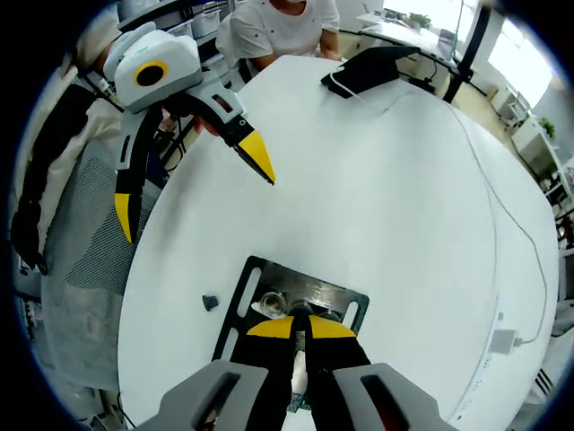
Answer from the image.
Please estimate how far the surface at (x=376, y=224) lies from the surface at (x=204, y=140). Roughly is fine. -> 289 millimetres
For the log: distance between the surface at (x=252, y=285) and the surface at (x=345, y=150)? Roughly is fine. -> 212 millimetres
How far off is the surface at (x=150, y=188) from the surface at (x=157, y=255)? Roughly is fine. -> 111 millimetres
